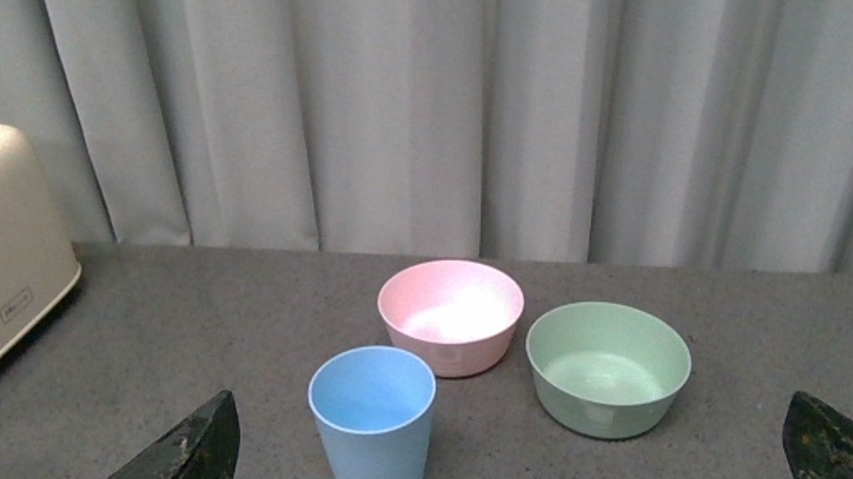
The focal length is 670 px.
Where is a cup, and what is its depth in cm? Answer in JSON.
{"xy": [373, 393], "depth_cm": 45.0}
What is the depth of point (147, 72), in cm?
63.1
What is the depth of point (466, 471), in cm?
45.4
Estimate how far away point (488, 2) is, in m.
0.593
